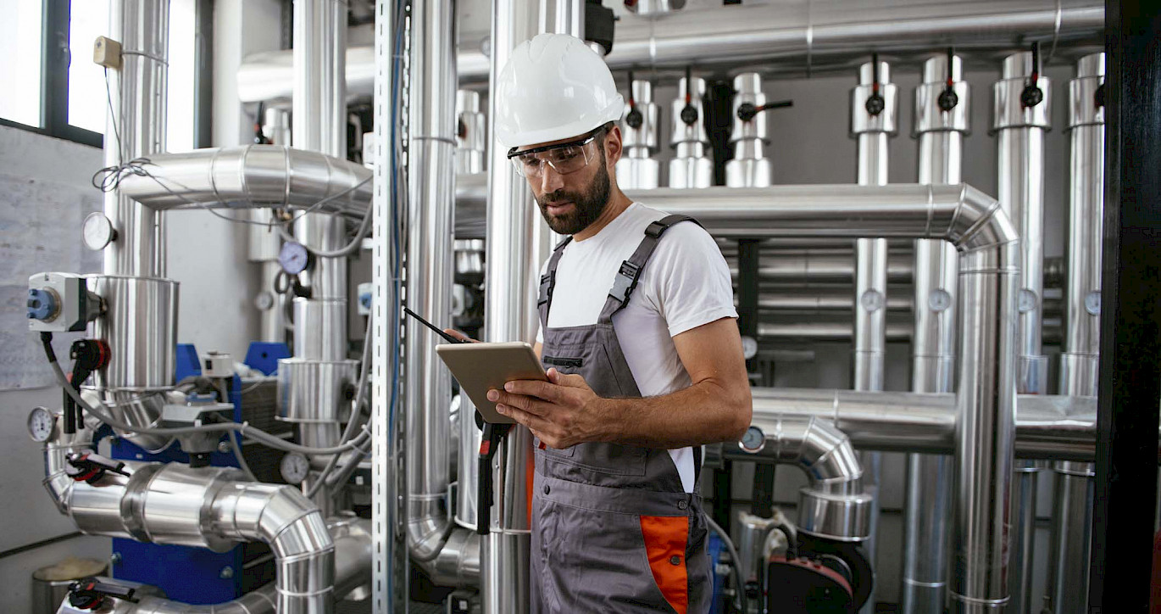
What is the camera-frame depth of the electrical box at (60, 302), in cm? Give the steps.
Edges: (26, 305), (104, 305)
True span parallel to the image plane ≈ 18.4 cm
Span in pixels = 104 − 26 = 78 px
Focal length ≈ 670 px
Distance = focal length × true span / span in pixels = 670 × 18.4 / 78 = 158.1 cm
